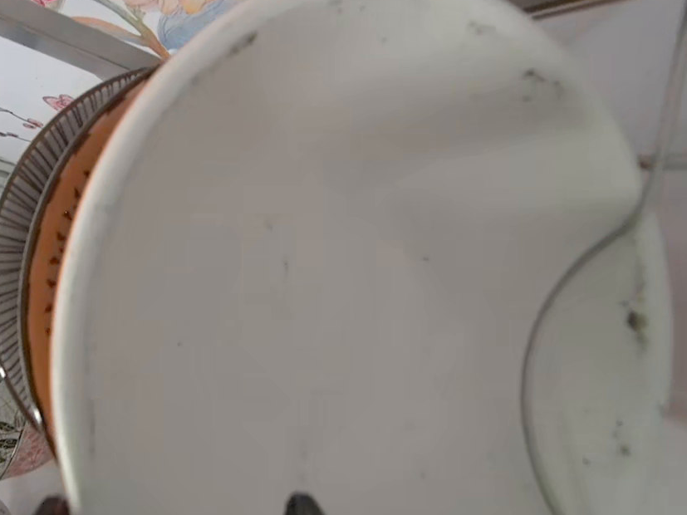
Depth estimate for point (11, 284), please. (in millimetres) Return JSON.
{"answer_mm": 125}

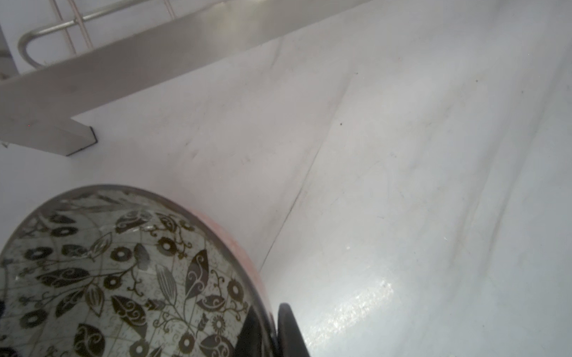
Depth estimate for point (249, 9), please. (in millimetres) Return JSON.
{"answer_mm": 87}

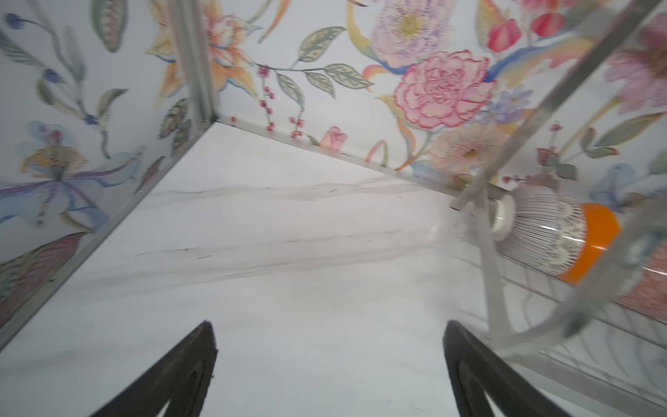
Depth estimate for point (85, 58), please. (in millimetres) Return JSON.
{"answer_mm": 278}

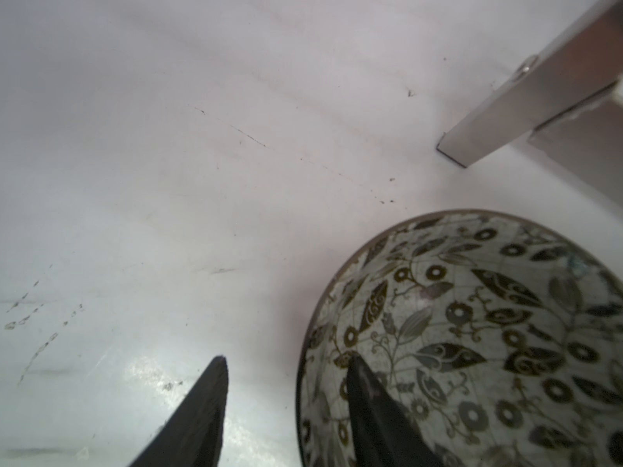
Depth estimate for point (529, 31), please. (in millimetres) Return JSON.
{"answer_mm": 172}

